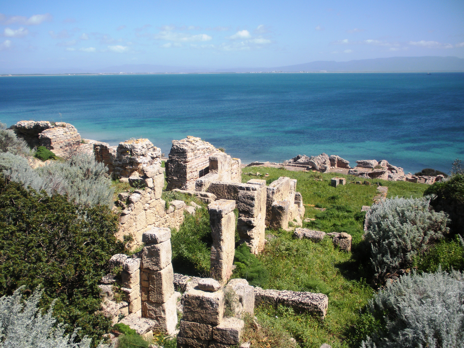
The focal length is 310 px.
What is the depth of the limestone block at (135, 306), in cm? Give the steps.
Edges: (140, 296), (129, 313)
Actual size ≈ 37.1 cm
Apparent size = √((140 - 129)² + (313 - 296)²) = 20 px
Distance = focal length · actual size / apparent size = 310 · 37.1 / 20 = 575.0 cm
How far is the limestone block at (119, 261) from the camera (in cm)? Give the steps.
Edges: (109, 259), (129, 257)
Actual size ≈ 37.7 cm
Apparent size = √((129 - 109)² + (259 - 257)²) = 20 px
Distance = focal length · actual size / apparent size = 310 · 37.7 / 20 = 584.4 cm
